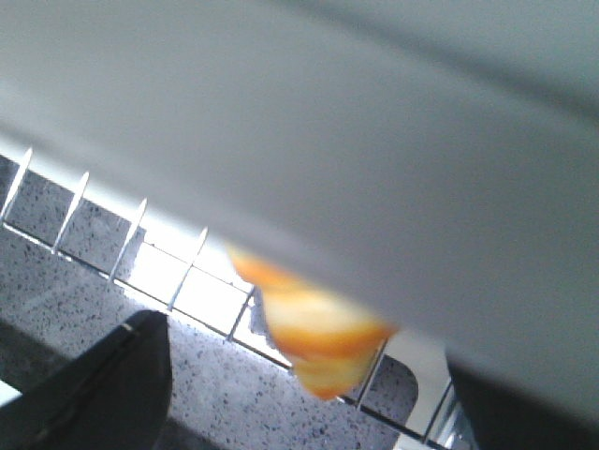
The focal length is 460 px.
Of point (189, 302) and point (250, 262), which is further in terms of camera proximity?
point (189, 302)

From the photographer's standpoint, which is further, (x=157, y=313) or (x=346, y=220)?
(x=346, y=220)

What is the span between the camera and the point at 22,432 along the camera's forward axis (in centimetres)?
6.6

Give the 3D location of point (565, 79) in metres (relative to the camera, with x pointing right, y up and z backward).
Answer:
(0.091, 0.046, -0.158)

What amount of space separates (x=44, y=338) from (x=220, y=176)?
0.458 ft

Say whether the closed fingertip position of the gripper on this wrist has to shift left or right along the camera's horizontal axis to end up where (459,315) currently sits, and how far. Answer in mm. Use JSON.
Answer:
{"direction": "right", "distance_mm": 34}

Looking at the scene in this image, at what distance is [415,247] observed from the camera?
134 mm

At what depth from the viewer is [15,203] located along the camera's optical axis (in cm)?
24.2

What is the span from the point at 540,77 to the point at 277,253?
0.109m

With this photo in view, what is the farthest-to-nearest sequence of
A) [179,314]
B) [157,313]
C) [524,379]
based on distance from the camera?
[179,314] → [157,313] → [524,379]

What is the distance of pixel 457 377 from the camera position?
4.26 inches

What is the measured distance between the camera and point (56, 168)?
21.6 cm

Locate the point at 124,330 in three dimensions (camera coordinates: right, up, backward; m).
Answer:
(-0.037, -0.025, -0.100)

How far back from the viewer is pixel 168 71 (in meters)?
0.186

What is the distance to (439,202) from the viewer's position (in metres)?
0.138

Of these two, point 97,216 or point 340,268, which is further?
point 97,216

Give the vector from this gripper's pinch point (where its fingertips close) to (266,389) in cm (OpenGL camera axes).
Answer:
(-1.7, -5.2, -10.5)

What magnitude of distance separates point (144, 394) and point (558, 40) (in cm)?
16.8

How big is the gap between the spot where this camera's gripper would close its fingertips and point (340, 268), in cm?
2.9

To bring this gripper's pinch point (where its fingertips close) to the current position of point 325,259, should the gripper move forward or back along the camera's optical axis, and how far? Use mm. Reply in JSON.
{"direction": "forward", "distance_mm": 26}

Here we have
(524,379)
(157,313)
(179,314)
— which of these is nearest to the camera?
(524,379)

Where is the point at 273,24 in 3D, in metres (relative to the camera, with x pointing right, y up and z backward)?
(-0.009, 0.076, -0.187)

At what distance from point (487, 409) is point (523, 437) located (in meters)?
0.014

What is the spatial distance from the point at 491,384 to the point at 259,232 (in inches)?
3.59

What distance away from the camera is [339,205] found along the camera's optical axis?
0.148 metres

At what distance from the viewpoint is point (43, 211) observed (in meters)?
0.240
